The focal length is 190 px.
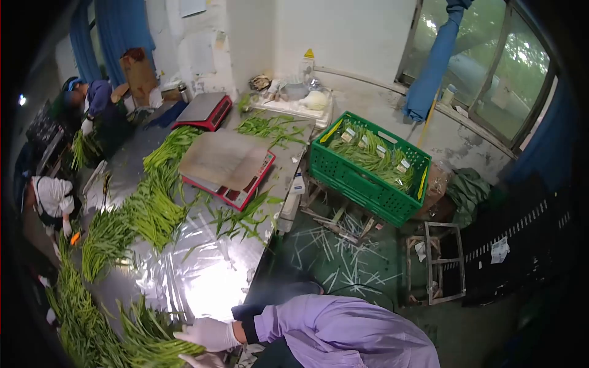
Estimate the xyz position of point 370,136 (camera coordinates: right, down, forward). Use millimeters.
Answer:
(423, -258, 1008)

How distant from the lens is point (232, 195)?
66.3cm

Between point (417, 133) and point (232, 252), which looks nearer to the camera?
point (232, 252)

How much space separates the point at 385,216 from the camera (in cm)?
89.0

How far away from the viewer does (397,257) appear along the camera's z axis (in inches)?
52.37

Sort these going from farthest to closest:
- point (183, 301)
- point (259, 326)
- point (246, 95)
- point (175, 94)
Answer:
point (175, 94) > point (246, 95) > point (183, 301) > point (259, 326)

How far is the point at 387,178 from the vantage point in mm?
812

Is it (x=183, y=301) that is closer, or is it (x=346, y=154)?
(x=183, y=301)

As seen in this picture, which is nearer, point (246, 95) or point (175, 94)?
point (246, 95)

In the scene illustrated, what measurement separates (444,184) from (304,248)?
128.9 centimetres

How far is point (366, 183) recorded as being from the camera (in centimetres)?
85.5

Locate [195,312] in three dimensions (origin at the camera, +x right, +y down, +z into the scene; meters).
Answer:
(-0.337, 0.435, 0.445)

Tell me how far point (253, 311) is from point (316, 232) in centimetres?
117.4

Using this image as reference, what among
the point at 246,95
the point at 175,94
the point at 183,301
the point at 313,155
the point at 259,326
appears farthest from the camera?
the point at 175,94

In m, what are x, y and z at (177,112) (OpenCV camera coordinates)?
(-0.848, -0.491, 1.079)

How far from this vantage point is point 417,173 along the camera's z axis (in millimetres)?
947

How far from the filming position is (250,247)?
62.3cm

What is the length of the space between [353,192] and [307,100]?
60.2 cm

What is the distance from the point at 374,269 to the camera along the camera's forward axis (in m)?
1.297

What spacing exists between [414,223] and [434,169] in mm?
507

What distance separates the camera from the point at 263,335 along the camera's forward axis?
27.7 centimetres

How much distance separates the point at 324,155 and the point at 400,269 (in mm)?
1184

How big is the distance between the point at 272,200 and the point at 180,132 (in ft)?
2.155
